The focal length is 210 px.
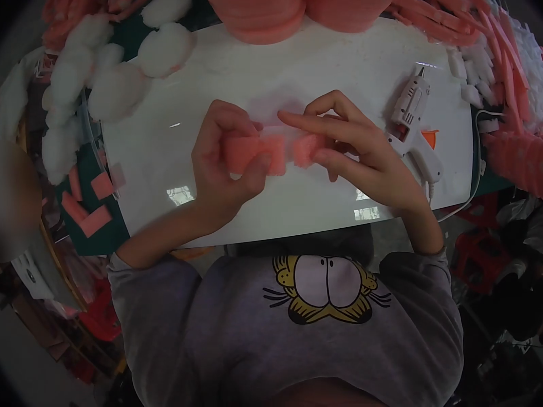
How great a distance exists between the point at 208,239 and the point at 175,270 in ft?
0.265

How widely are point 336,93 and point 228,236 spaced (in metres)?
0.223

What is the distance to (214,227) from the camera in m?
0.208

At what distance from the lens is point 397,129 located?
215 millimetres

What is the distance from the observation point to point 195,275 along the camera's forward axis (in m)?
0.312

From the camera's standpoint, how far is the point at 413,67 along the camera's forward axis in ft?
0.639

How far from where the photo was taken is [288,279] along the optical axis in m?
0.267

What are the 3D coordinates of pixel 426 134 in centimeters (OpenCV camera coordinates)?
(20.6, -9.3, 21.0)

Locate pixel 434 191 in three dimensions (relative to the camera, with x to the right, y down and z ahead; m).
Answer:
(0.252, -0.019, 0.251)

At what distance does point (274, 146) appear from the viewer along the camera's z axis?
0.480 ft

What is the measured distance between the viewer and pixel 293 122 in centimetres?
15.7

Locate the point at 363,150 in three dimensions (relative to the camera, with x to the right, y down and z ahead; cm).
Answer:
(7.1, -4.1, 14.8)

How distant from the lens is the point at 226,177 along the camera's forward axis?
0.171 m

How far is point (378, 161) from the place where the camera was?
5.78 inches
